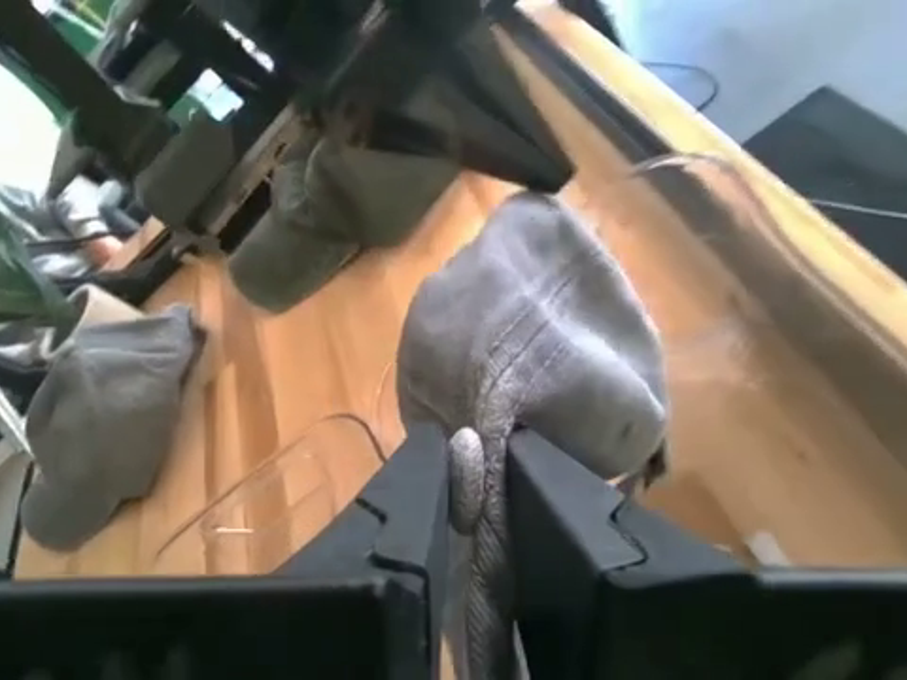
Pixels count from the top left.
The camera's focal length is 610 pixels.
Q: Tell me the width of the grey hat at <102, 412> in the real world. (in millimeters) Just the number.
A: 132
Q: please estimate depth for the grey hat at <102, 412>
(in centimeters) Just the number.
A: 51.7
